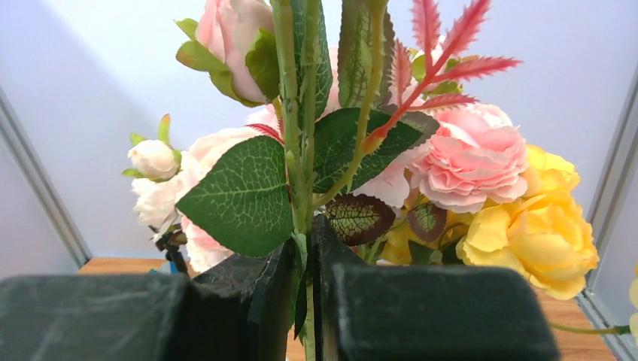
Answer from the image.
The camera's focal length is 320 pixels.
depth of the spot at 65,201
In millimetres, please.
801 mm
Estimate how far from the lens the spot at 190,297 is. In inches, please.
1.4 in
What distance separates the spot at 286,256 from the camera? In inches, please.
3.8 in
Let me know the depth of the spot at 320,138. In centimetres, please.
10.0 cm
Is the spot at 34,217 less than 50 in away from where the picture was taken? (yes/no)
Yes
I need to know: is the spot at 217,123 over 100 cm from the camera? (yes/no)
No
